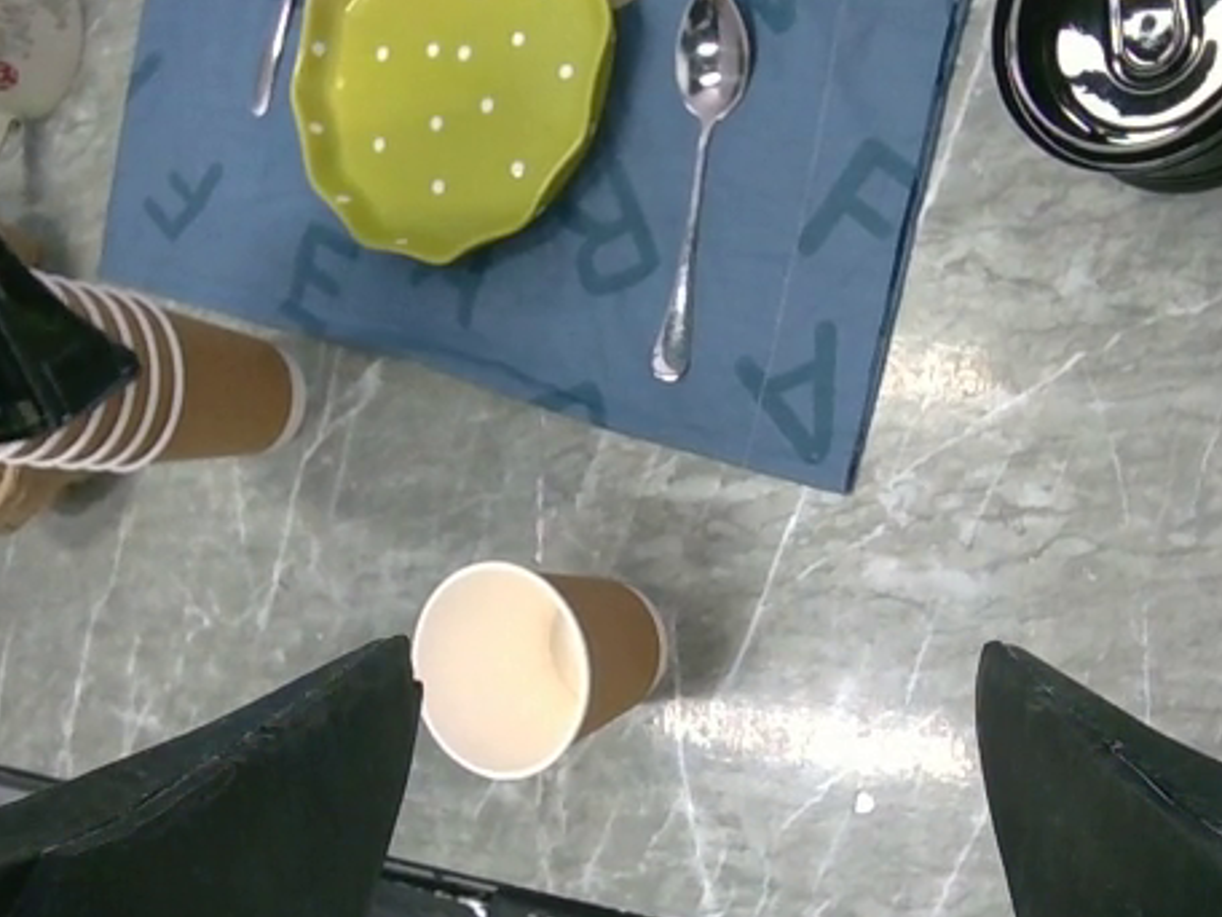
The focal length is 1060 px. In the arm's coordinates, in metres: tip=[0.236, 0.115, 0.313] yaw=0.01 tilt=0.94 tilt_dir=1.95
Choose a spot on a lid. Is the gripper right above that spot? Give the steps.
Lid: pixel (1145, 14)
Going straight down, the gripper lands at: (1060, 573)
Error right in the image ≈ 0.039 m
Error up in the image ≈ 0.176 m
Image right, in the arm's axes = (cos(yaw), sin(yaw)) = (cos(0.01), sin(0.01)) = (1.000, 0.010)
Image up, in the arm's axes = (-sin(yaw), cos(yaw)) = (-0.010, 1.000)
Move = error right · image right + error up · image up = 0.039 · (1.000, 0.010) + 0.176 · (-0.010, 1.000) = (0.037, 0.176) m
Goal = tip + move = (0.236, 0.115) + (0.037, 0.176) = (0.273, 0.291) m
Distance to move = √(0.037² + 0.176²) = 0.180 m
Lined up (within 0.02 m)? 0.180 ≥ 0.02, so no
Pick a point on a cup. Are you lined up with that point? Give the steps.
Cup: pixel (531, 658)
Going straight down, the gripper lands at: (1060, 573)
Error right in the image ≈ -0.224 m
Error up in the image ≈ -0.042 m
Image right, in the arm's axes = (cos(yaw), sin(yaw)) = (cos(0.01), sin(0.01)) = (1.000, 0.010)
Image up, in the arm's axes = (-sin(yaw), cos(yaw)) = (-0.010, 1.000)
Move = error right · image right + error up · image up = -0.224 · (1.000, 0.010) + (-0.042) · (-0.010, 1.000) = (-0.224, -0.044) m
Goal = tip + move = (0.236, 0.115) + (-0.224, -0.044) = (0.012, 0.071) m
Distance to move = √((-0.224)² + (-0.044)²) = 0.228 m
Lined up (within 0.02 m)? 0.228 ≥ 0.02, so no
